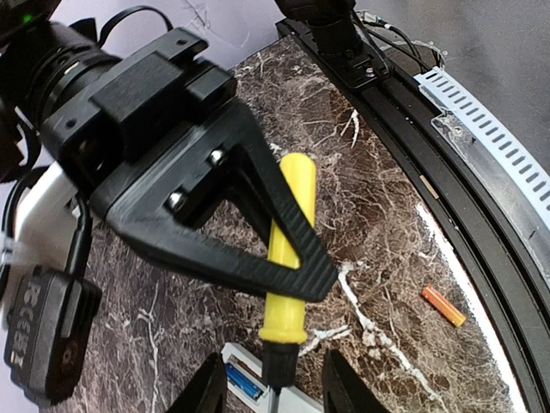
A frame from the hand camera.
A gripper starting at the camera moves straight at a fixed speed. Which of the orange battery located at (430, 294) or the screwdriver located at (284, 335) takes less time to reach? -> the screwdriver
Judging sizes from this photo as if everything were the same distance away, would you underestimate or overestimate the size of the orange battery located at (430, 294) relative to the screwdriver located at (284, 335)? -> underestimate
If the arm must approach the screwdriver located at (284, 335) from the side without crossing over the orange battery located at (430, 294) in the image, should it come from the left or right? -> left
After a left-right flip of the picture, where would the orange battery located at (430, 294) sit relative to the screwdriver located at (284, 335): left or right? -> left
